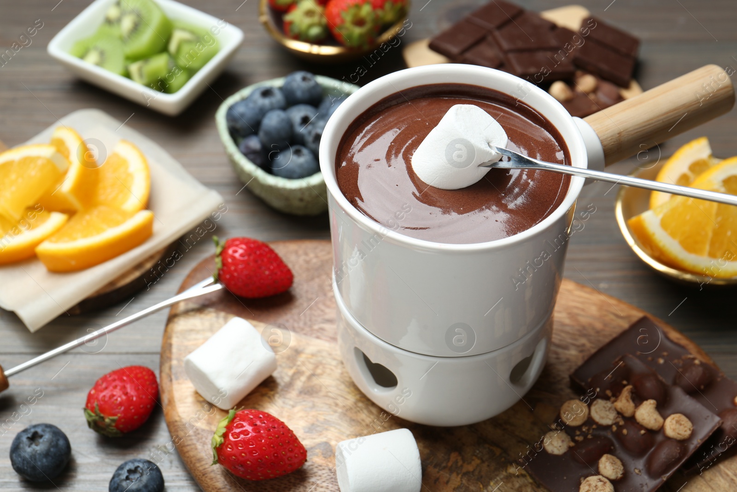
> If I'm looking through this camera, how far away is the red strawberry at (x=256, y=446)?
41.8 cm
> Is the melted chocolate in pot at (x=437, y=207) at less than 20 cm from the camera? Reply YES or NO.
NO
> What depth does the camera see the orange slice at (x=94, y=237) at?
51.7 cm
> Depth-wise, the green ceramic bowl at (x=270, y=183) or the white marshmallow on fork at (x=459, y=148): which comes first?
The white marshmallow on fork
